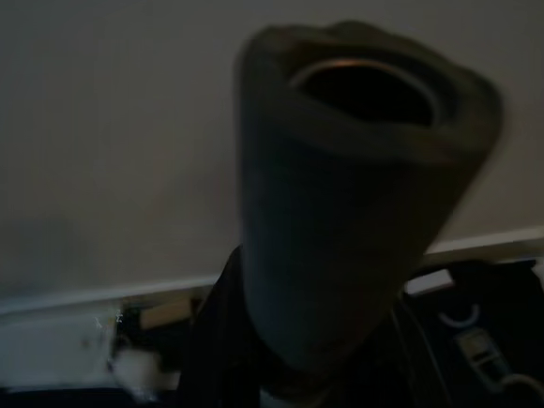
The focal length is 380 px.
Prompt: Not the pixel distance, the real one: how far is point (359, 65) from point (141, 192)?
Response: About 15.1 inches

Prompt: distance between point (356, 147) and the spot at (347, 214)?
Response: About 0.4 inches

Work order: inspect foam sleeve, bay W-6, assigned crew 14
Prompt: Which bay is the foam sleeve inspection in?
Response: The inspection is in bay W-6.

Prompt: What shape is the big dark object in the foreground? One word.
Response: Cylindrical

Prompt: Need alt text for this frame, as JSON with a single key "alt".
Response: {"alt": "Dim, blurry view of a thick dark tube with an open end, in front of a plain wall with clutter below"}

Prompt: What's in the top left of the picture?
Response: It's a plain, dimly lit wall.

